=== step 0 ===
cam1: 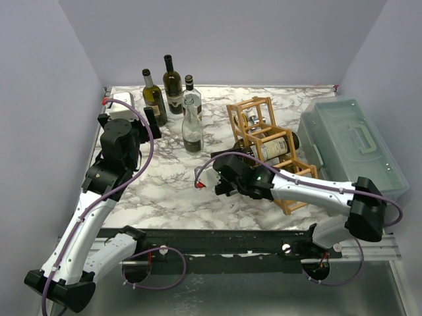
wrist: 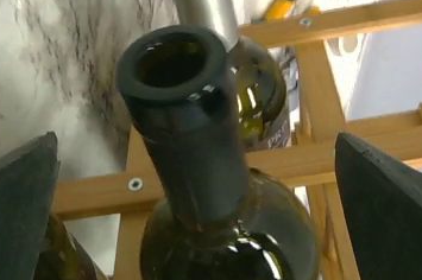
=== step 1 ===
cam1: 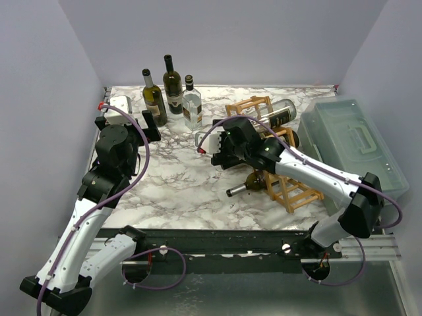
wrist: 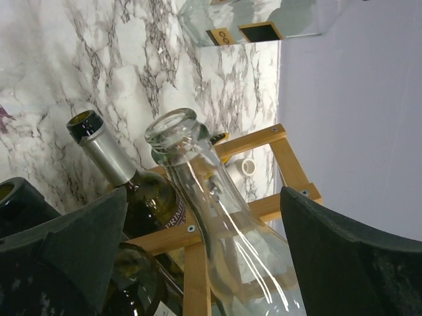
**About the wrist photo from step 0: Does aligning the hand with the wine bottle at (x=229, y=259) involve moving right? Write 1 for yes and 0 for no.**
1

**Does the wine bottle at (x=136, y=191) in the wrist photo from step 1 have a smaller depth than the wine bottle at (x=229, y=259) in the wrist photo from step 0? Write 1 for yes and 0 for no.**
0

